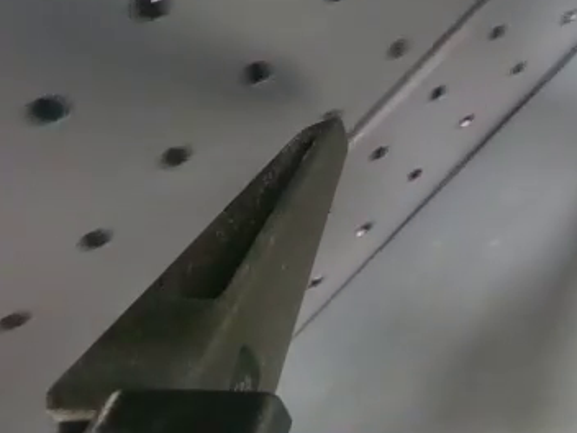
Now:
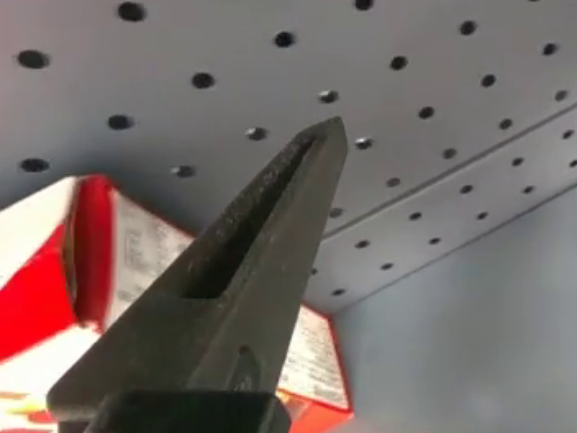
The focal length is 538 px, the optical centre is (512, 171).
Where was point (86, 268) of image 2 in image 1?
out of view
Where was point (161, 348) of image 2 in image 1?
on the gripper
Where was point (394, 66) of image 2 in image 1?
out of view
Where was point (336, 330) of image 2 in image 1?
out of view
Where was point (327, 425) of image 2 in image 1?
out of view
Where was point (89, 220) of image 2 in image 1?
out of view
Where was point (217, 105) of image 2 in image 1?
out of view
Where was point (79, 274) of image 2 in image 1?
out of view
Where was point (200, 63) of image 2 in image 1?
out of view
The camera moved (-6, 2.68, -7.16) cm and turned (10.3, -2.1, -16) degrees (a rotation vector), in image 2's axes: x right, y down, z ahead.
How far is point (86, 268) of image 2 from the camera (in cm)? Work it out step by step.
Same point in image 1: out of view, so can't triangulate
Depth by eye ≈ 12.7 cm
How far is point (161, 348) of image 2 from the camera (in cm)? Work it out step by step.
Same point in image 1: it moves with the camera, so can't triangulate
Depth by eye ≈ 7.1 cm
